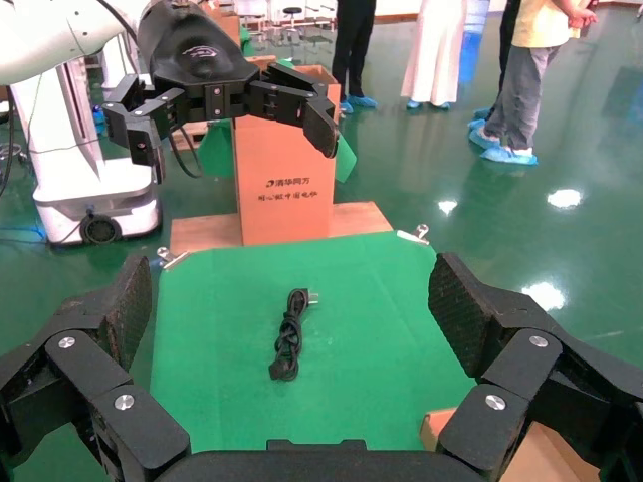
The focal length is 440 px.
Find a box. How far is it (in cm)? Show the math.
Pixel: (284, 171)
Edge pixels: (236, 182), (334, 174)
Span in pixels = √((334 - 236)² + (182 - 174)²) = 98 px
Actual span ≈ 42.5 cm
Distance = focal length × actual span / span in pixels = 440 × 42.5 / 98 = 190.8 cm
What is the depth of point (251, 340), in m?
0.76
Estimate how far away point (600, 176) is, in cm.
257.1
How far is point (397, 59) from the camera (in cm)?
464.5
